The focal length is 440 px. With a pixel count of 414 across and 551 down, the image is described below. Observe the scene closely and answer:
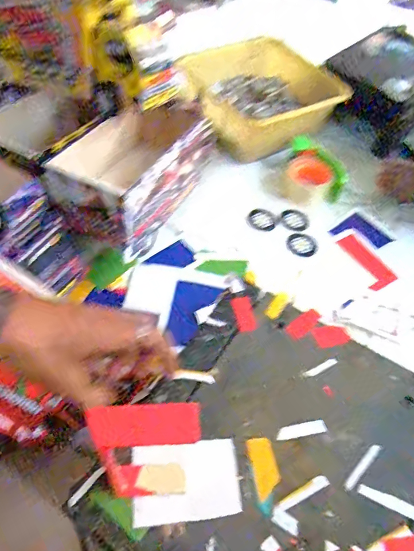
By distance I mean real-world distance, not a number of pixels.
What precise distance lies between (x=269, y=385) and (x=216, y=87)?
0.732 meters

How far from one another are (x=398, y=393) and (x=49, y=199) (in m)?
0.481

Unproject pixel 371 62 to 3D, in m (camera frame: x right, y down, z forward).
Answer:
(0.327, -0.426, 0.877)

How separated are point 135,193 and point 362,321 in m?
0.401

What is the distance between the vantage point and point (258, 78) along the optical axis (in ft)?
3.202

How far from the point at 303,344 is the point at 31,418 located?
0.295 m

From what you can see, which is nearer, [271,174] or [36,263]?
[36,263]

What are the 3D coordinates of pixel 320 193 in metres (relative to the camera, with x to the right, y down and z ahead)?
(0.215, -0.156, 0.833)

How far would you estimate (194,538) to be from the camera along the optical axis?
1.112ft

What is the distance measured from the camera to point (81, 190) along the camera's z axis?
601 millimetres

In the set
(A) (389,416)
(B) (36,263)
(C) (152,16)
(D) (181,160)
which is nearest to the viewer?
(A) (389,416)

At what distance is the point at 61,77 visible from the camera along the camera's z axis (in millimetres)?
664

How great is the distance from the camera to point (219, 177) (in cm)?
82.1

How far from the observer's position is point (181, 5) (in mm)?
1213

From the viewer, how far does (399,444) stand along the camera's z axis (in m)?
0.391

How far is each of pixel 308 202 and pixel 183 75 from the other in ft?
1.196

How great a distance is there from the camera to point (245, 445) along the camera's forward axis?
38.2 centimetres

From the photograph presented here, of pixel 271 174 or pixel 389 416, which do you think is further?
pixel 271 174

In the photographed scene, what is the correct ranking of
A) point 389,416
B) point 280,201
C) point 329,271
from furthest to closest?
point 280,201 → point 329,271 → point 389,416

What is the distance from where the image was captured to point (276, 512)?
0.350m

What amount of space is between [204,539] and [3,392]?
251mm

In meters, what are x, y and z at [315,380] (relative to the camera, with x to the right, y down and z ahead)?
(0.104, 0.100, 0.421)
